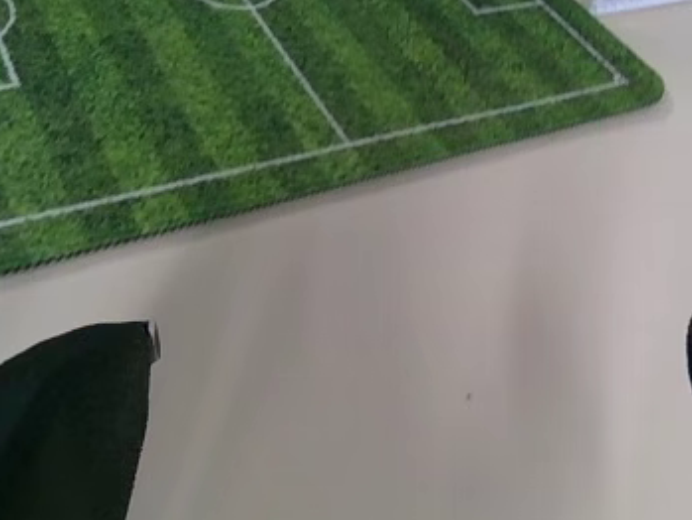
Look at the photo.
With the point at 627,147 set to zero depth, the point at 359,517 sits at -8.6 cm.
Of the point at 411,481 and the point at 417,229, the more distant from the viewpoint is the point at 417,229.
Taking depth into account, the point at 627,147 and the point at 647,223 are 3.2 cm apart.
